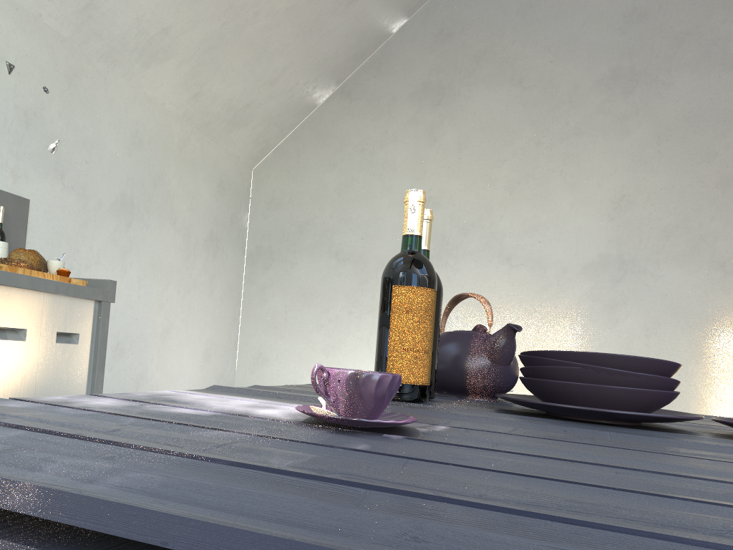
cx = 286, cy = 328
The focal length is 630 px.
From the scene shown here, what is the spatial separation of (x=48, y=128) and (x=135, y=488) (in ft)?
10.7

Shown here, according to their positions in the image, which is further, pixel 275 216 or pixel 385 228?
pixel 275 216

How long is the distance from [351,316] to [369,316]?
150mm

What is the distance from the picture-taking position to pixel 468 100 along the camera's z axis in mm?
4682

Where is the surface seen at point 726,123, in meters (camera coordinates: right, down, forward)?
(2.85, -1.33, 4.06)

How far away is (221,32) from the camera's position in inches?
151

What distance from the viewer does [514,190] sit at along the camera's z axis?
452 cm

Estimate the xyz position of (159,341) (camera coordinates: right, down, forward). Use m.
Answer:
(-0.87, 0.09, 4.19)

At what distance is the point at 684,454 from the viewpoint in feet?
2.07

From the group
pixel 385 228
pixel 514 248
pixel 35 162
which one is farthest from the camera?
pixel 385 228

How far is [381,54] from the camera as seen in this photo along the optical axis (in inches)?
195

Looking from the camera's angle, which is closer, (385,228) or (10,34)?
(10,34)

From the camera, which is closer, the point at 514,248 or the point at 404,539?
the point at 404,539

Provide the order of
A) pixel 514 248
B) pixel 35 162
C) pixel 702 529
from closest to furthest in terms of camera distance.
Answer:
pixel 702 529 < pixel 35 162 < pixel 514 248

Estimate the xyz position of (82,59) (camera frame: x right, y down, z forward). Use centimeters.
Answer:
(-109, -144, 335)

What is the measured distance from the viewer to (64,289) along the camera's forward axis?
99.7 inches

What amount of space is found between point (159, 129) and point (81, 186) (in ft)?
2.83

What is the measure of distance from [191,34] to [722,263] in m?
3.61

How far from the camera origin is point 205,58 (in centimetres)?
394

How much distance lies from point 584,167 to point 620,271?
0.76 meters

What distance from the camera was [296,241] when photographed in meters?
5.13

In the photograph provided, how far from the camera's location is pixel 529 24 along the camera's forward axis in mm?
4552

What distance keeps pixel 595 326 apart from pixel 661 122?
56.6 inches
